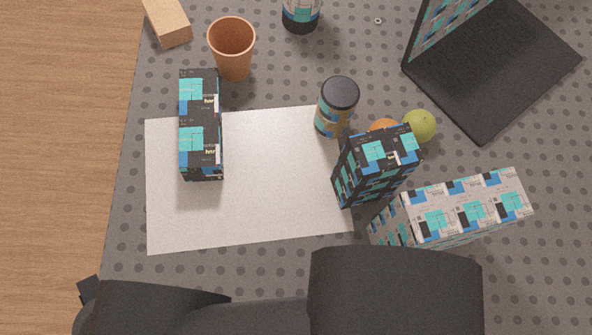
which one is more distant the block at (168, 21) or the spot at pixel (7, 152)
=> the spot at pixel (7, 152)
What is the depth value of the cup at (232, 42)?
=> approximately 83.1 cm
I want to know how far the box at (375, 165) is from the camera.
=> approximately 60.9 cm
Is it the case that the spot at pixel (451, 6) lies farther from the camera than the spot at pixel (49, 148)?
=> no
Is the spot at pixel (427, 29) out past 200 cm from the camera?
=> no
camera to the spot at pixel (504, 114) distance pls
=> approximately 85.1 cm
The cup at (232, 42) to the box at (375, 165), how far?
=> approximately 39.7 cm
